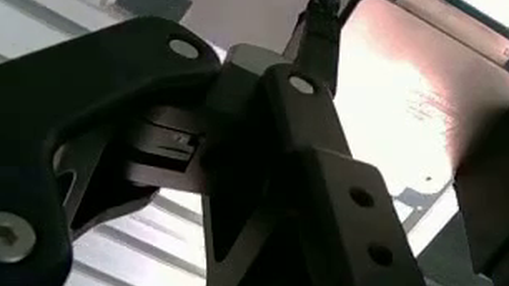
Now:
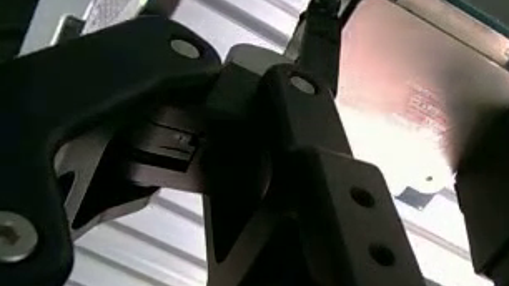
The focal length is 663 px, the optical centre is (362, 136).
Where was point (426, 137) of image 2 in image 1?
moved
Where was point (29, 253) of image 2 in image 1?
on the gripper
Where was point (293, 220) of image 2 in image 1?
on the gripper
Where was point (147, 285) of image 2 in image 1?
out of view
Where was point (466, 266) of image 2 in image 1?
hidden
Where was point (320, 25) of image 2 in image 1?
on the gripper
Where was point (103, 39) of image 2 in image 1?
on the gripper
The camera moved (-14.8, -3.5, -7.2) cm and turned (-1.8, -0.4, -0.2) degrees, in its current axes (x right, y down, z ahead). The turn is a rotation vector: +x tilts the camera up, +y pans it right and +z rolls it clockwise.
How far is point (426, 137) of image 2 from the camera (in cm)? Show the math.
Same point in image 1: it moved, so can't triangulate
Depth by eye ~ 14.8 cm
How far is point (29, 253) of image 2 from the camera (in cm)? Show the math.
Same point in image 1: it moves with the camera, so can't triangulate
Depth by eye ~ 6.5 cm
